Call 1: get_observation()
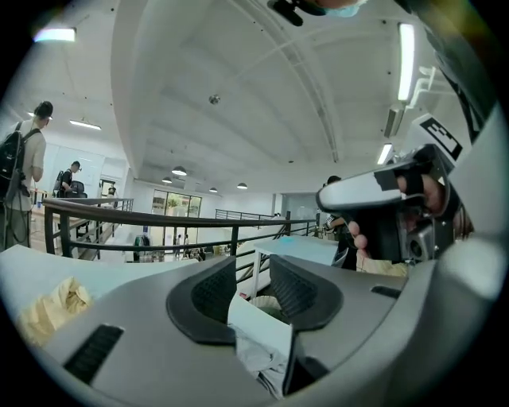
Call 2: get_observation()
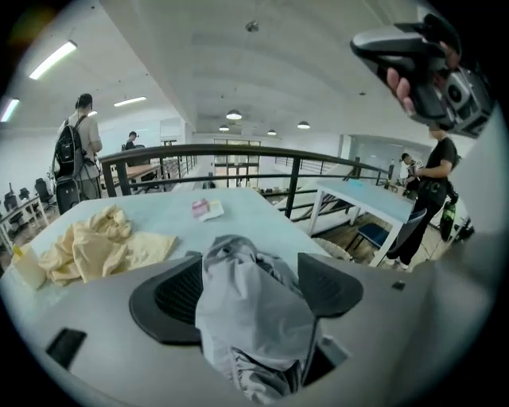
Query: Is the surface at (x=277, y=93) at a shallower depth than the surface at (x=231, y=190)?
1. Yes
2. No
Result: 2
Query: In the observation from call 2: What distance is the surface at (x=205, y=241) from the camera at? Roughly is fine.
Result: 0.3 metres
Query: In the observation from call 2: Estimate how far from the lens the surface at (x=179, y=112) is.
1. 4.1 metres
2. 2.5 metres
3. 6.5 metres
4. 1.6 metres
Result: 2
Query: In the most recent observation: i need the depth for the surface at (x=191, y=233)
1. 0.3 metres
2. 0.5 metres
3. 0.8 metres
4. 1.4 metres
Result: 1
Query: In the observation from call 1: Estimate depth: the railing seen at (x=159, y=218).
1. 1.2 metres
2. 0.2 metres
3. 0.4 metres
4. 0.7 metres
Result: 4
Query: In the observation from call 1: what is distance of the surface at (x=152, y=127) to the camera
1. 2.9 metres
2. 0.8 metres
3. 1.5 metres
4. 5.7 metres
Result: 1
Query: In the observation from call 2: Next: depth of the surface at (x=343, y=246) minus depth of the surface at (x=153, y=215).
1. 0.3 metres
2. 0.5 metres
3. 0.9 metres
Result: 3
